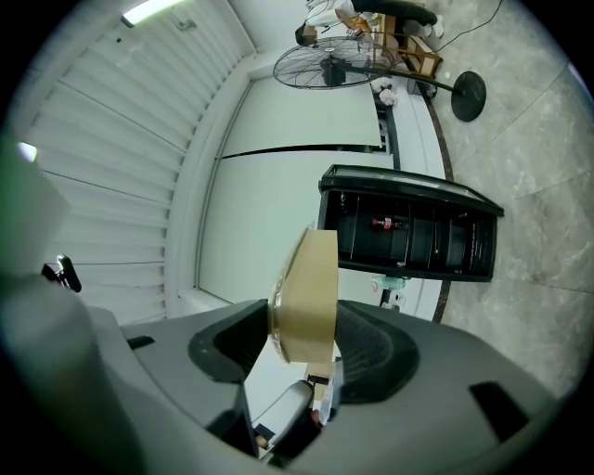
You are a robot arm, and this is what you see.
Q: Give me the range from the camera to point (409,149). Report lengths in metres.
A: 1.067 m.
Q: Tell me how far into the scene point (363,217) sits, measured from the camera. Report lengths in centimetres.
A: 86.8 cm.
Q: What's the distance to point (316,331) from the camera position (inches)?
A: 3.7 in.
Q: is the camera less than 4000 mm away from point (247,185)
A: Yes.
